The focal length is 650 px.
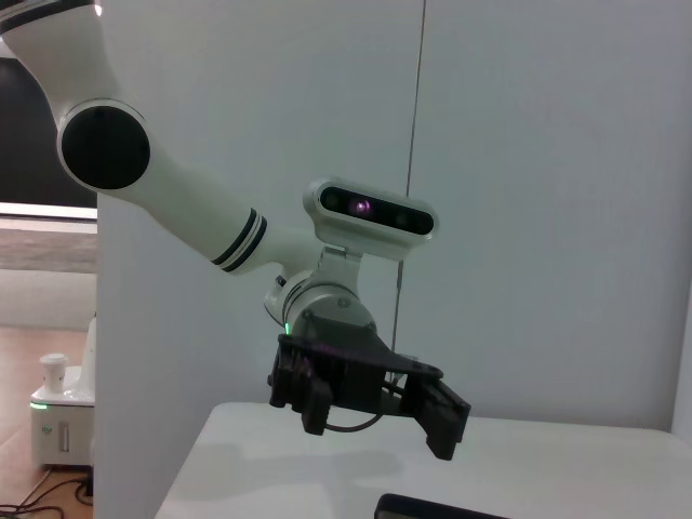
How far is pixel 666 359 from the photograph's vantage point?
865 millimetres

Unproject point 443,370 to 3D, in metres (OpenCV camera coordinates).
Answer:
(0.120, 0.143, 0.868)

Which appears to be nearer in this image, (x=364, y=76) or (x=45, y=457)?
(x=364, y=76)

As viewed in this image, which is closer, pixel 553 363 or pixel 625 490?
pixel 625 490

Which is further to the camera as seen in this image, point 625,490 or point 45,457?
point 45,457

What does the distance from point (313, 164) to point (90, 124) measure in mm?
394

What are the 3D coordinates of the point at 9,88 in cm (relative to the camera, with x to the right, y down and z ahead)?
(-302.6, -153.3, 581.0)

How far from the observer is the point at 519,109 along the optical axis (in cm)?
82.3

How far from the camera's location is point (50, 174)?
589.6 centimetres

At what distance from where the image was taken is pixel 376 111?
816 millimetres

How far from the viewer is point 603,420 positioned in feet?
2.873

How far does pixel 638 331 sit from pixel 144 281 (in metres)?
0.643

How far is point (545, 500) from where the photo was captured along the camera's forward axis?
64.5cm

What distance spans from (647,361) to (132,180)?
27.46 inches

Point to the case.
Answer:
[433, 508]

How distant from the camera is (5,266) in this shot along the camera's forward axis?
5124 millimetres

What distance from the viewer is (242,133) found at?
0.814 metres

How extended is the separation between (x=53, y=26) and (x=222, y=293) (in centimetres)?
46.0
